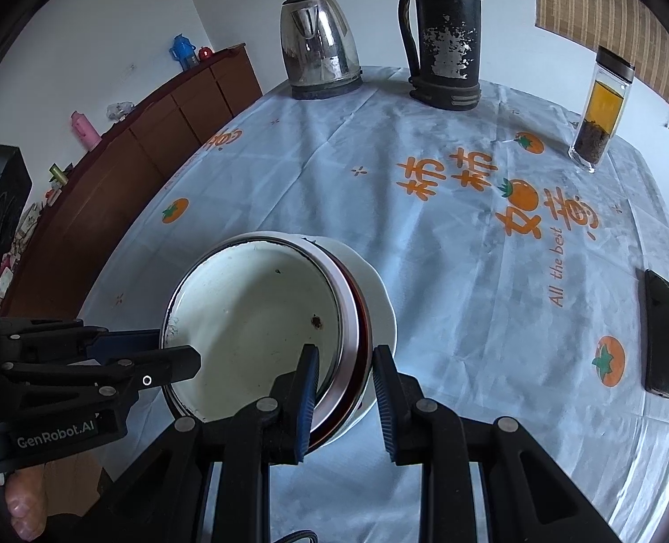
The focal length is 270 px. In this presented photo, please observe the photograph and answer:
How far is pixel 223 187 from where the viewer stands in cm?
38.2

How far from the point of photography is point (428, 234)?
26.7 cm

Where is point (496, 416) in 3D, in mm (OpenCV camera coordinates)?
(130, 116, 170)

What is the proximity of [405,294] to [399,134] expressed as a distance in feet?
0.861

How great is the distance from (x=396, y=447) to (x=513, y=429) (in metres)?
0.037

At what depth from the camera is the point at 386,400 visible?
8.3 centimetres

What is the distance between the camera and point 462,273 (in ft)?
0.785

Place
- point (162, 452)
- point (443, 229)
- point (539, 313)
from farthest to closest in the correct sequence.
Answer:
point (443, 229) → point (539, 313) → point (162, 452)

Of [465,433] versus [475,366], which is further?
[475,366]

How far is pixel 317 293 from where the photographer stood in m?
0.158

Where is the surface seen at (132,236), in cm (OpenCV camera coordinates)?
(-35.8, -6.5, 38.4)

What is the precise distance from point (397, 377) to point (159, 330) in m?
0.147

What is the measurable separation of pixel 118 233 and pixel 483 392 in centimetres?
212.0

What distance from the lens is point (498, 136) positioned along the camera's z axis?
0.339 m

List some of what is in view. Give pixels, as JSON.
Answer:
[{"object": "kettle", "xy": [318, 42]}, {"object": "flask", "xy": [446, 42]}, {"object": "phone", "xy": [660, 331]}, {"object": "jar", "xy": [602, 109]}]

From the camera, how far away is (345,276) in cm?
13.6

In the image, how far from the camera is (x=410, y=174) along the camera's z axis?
0.316m

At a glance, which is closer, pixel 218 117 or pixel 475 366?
pixel 475 366
